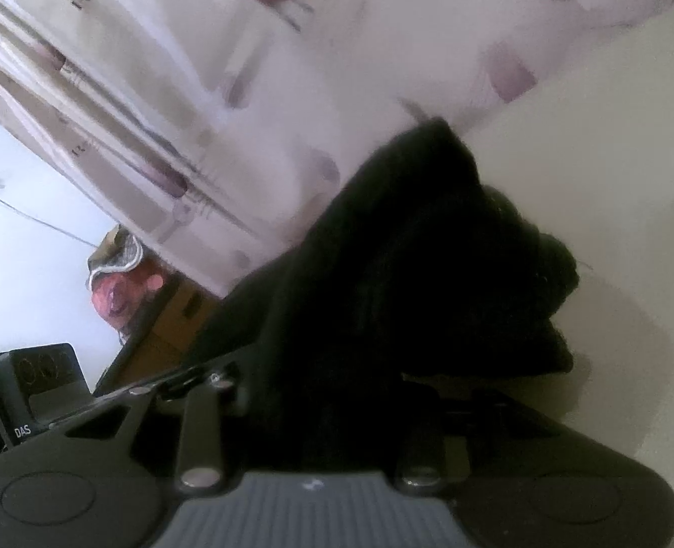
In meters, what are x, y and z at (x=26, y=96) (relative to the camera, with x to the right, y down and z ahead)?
(-1.127, -0.656, 0.897)

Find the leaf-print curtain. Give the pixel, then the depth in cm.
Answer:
[216, 68], 57.2 cm

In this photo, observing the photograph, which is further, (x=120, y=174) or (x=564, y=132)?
(x=120, y=174)

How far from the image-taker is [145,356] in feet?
3.37

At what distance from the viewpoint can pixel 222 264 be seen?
3.693 ft

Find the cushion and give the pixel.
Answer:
(425,277)

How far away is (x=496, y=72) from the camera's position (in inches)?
15.55

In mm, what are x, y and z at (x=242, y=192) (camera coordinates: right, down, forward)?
(-195, -168, 746)

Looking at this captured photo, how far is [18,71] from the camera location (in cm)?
72.1

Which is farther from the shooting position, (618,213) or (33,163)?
(33,163)

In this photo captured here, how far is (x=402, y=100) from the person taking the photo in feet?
1.58

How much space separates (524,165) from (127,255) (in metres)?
1.17

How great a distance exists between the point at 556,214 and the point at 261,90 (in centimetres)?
53.5

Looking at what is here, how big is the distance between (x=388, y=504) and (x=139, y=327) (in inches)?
46.12

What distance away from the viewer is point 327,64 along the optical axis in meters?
0.49

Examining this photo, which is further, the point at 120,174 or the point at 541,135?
the point at 120,174

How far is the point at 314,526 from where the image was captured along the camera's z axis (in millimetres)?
48

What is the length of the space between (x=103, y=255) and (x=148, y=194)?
1.003ft

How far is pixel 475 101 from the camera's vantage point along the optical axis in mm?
439
